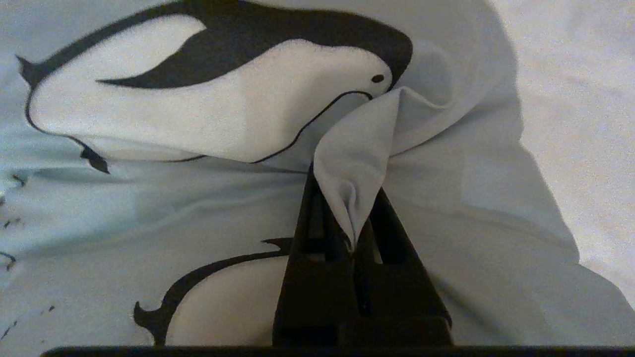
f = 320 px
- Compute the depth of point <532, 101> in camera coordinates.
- 355 millimeters or so.
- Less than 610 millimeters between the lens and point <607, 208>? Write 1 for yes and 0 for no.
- 1
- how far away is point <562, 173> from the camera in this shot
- The depth is 348 millimeters.
